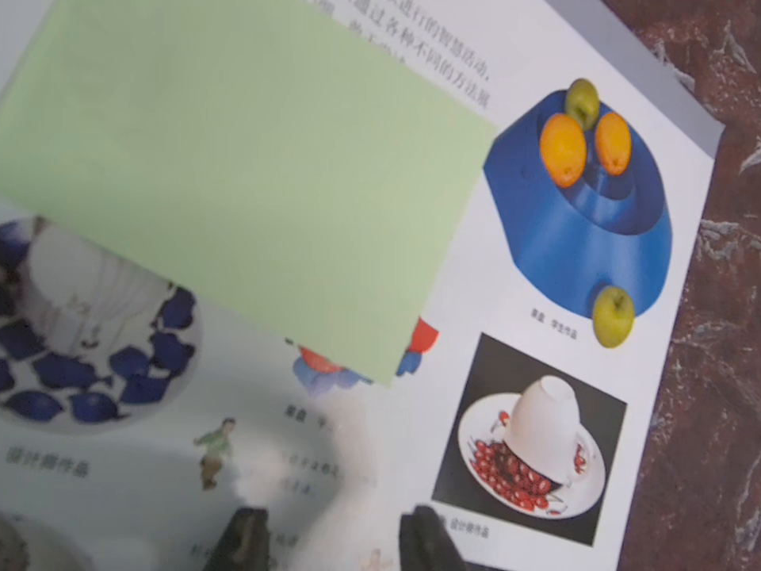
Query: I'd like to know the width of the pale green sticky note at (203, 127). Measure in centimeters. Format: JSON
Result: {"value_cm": 5.6}
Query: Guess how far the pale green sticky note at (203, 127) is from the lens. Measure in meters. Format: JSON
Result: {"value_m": 0.094}
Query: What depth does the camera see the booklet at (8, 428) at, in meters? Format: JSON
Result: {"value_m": 0.080}
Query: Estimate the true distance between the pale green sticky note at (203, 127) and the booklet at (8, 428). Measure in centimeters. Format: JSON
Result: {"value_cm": 5.4}
